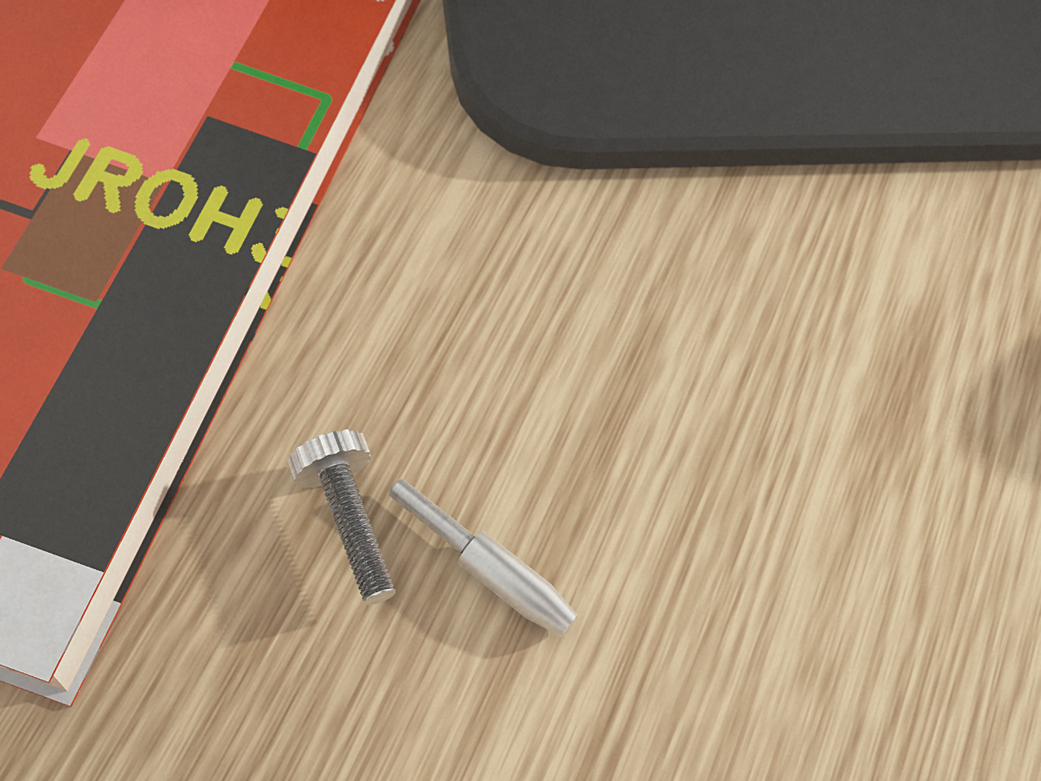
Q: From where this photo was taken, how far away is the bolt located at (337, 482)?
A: 22.0 centimeters
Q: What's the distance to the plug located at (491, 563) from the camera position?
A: 22.0 centimeters
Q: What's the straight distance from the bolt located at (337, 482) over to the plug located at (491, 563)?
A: 3.0 centimeters
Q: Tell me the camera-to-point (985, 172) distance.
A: 28.3 centimeters
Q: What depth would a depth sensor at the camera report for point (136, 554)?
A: 21.9 centimeters
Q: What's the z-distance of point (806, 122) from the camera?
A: 26.9 centimeters
